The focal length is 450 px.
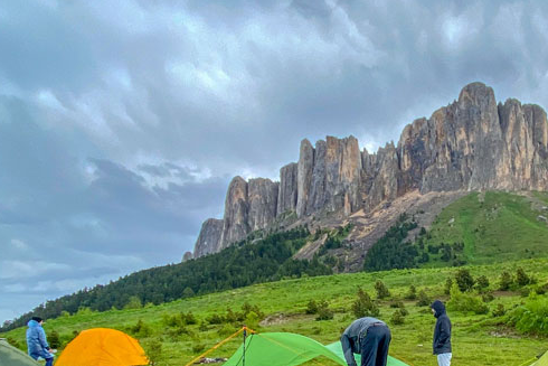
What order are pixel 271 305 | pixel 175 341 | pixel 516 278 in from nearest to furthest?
1. pixel 175 341
2. pixel 516 278
3. pixel 271 305

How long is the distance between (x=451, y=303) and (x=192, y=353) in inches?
789

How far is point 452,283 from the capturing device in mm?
41328

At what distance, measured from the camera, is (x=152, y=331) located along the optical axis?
113 feet

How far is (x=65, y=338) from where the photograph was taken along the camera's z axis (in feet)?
107

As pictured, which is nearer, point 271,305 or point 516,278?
point 516,278

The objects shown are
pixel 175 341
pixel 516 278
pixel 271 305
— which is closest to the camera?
pixel 175 341

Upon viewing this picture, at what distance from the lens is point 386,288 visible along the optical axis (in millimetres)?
50858

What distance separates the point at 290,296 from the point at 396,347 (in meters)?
44.7

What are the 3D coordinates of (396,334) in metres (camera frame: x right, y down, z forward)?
(7.00, 8.81, 23.85)

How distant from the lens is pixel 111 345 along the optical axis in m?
19.8

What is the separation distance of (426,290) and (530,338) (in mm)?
23268

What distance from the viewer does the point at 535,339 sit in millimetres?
18420

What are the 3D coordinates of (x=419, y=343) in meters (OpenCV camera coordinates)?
(7.12, 7.97, 20.07)

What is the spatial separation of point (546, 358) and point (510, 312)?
16792 millimetres

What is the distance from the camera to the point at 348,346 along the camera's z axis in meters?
9.83

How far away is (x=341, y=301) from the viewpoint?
150ft

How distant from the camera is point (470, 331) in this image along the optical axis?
74.2ft

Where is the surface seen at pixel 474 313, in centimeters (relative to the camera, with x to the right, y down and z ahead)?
(1401, 928, 2811)

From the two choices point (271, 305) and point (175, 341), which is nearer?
point (175, 341)

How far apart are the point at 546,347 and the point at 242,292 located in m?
67.0

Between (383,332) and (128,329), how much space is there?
1176 inches
